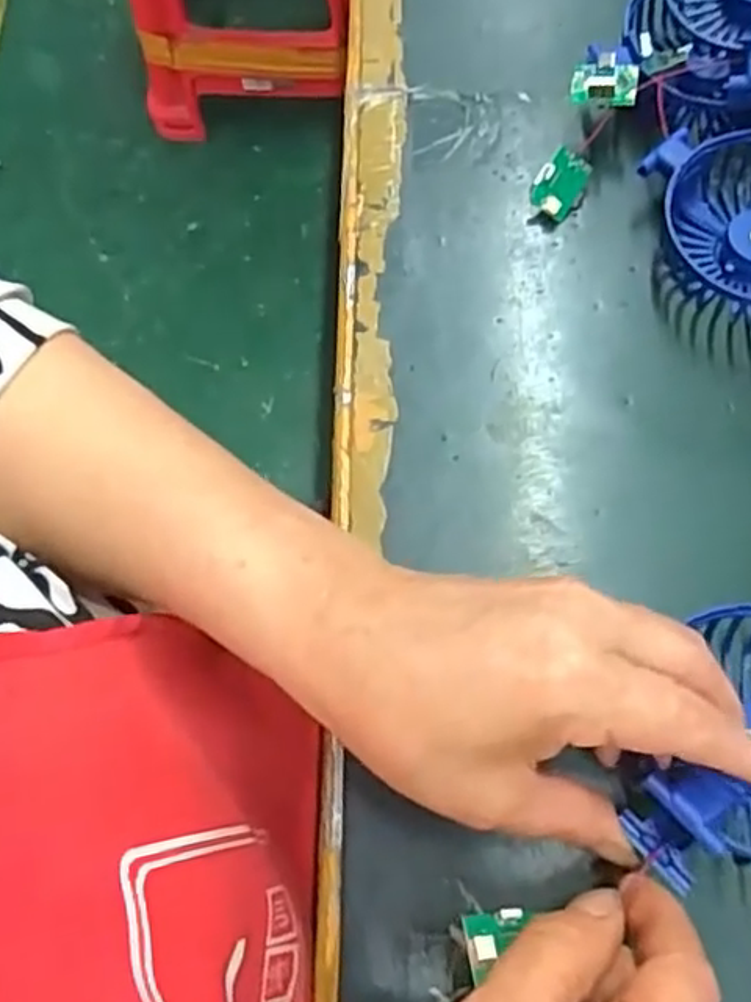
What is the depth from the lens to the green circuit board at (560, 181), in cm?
41.7
